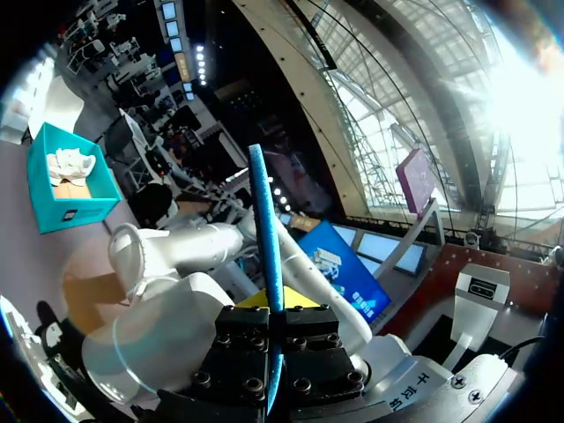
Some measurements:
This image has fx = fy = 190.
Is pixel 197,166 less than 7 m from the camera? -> Yes
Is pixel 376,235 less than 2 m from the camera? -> No
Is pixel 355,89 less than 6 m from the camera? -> Yes
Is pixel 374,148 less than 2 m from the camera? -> No
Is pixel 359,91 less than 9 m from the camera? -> Yes
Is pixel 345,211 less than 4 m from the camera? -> No
